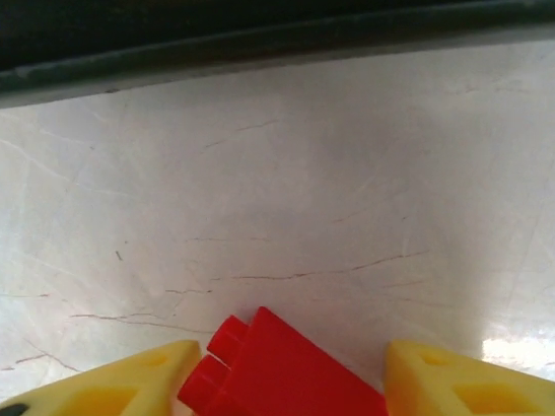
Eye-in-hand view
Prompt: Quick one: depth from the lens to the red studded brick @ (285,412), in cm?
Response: 7.0 cm

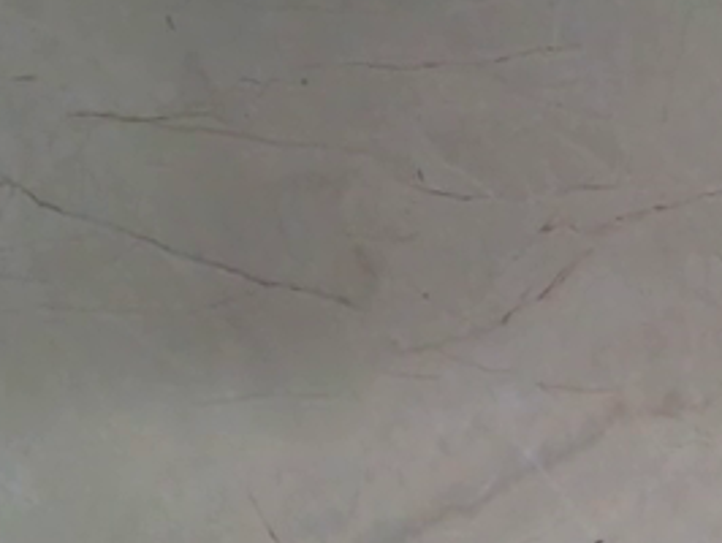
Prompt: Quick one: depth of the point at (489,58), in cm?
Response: 19.6 cm

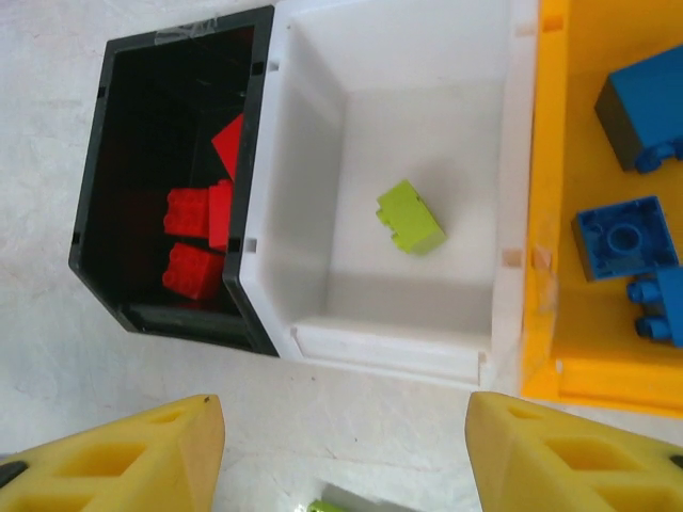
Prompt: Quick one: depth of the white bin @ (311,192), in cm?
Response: 22.5 cm

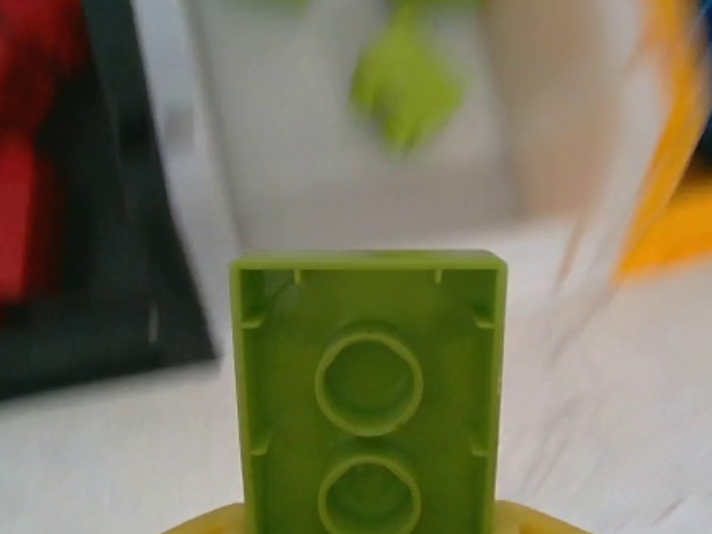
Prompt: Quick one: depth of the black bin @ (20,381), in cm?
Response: 17.1 cm

